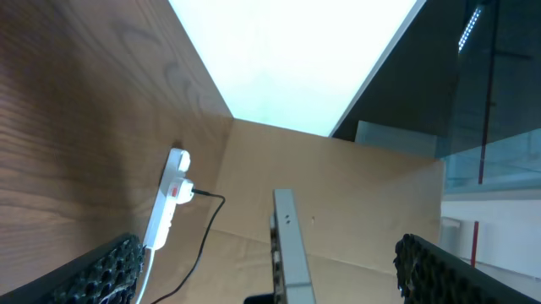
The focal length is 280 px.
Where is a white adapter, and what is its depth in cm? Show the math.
Location: (175, 193)
Endpoints: (159, 249), (187, 151)
Span in the image = √((187 − 159)² + (249 − 151)²) = 102 px
True span ≈ 20.6 cm
Depth = focal length × true span ÷ span in the image = 280 × 20.6 ÷ 102 = 56.5 cm
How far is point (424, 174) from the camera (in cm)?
93.5
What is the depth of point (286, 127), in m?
1.008
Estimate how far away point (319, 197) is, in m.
0.941
